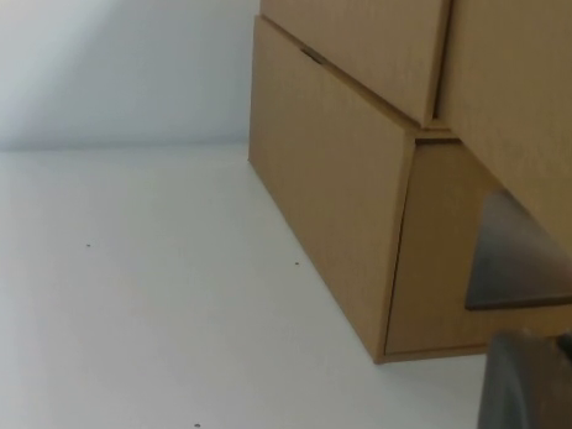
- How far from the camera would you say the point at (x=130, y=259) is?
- Roughly 54 cm
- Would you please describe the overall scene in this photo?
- A tan, box-like structure with flat panels stands on the right side of a plain white surface, with a pale wall behind it. The white surface is mostly empty apart from a few small dark specks. A blurry dark shape, possibly part of the gripper, shows at the lower right edge.
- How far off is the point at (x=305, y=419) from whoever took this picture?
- Roughly 39 cm
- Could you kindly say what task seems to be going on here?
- The gripper seems to be close to the tan box-like structure, perhaps to open or reach into it, but the exact task isn't clear from this photo.
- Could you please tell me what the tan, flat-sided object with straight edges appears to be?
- It looks like a tan, box-like structure made of flat panels, possibly a small cabinet or a set of drawers.
